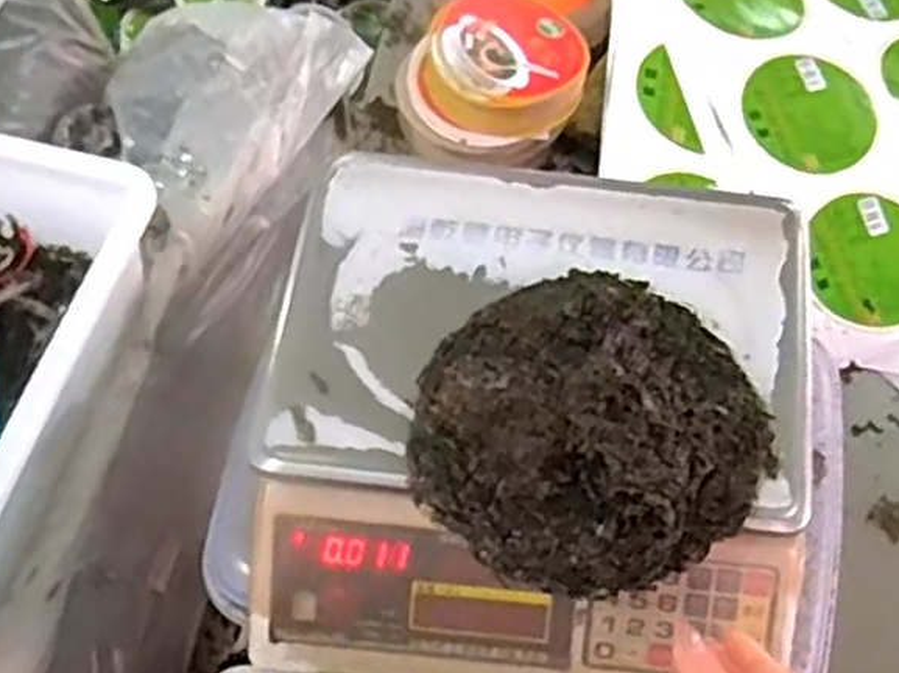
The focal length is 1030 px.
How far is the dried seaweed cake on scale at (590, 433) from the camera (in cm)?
58.0
